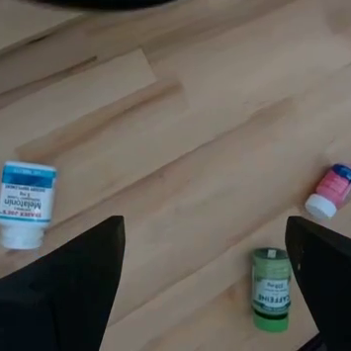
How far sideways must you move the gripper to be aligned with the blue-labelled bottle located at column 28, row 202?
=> 15.7 cm left.
